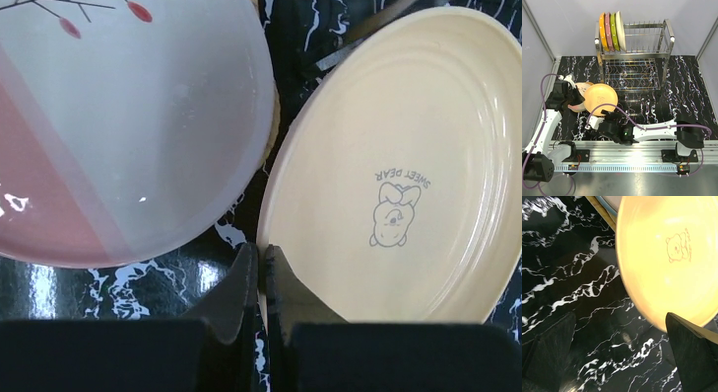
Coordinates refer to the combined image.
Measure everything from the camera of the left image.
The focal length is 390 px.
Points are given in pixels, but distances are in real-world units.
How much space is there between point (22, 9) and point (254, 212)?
0.643 ft

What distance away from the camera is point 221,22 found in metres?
0.233

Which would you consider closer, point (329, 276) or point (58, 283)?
point (329, 276)

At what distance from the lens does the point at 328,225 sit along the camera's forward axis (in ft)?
0.623

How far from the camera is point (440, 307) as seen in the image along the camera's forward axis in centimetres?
23.8

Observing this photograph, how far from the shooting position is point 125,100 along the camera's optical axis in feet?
0.703

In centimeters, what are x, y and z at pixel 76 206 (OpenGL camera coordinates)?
(-9.9, -0.6, -20.8)

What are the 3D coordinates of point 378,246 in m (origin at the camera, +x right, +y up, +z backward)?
(0.065, -0.028, -0.212)

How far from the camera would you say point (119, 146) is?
215 millimetres

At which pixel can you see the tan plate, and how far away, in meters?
[415,159], 0.208 meters

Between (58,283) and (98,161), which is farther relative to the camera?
(58,283)

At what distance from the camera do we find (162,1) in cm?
22.1

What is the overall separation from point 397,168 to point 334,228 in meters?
0.049

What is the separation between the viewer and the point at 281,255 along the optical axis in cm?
12.6

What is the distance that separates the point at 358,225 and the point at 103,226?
13.9 centimetres

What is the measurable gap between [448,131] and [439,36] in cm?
5.9

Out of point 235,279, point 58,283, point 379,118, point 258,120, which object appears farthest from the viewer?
point 58,283

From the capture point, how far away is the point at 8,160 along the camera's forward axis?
0.635 ft
